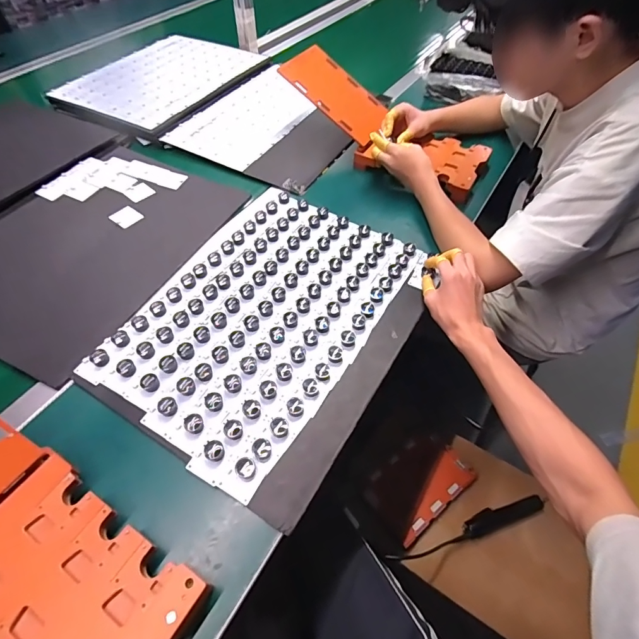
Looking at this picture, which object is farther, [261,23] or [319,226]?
[261,23]

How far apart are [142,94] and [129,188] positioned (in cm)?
32.3

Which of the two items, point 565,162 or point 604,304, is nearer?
point 565,162

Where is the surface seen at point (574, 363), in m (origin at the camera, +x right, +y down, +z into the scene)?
(0.868, 0.150, 1.344)

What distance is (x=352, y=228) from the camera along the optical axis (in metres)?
0.72

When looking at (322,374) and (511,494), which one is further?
(511,494)

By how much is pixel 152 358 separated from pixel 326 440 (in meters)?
0.27

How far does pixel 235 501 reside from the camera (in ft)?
1.48

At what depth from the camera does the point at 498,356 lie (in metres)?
0.52

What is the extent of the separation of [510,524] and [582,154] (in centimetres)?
76.3

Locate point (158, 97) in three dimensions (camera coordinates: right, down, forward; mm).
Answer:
(-375, -519, 922)

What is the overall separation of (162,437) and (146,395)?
0.214 feet

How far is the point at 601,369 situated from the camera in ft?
4.36

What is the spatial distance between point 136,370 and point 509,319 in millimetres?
693

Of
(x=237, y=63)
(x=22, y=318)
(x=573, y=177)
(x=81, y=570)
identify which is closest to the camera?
(x=81, y=570)

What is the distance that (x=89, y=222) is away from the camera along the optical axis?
28.29 inches

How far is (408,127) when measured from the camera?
0.79m

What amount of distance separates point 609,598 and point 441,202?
23.11 inches

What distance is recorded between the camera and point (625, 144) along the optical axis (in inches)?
19.47

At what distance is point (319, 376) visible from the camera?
1.748ft

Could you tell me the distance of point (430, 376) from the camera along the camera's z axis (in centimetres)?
110.4

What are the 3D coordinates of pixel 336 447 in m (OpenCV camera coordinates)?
(0.021, 0.160, 0.491)

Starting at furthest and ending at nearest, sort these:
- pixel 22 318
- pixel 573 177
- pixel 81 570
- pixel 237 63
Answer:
pixel 237 63
pixel 22 318
pixel 573 177
pixel 81 570
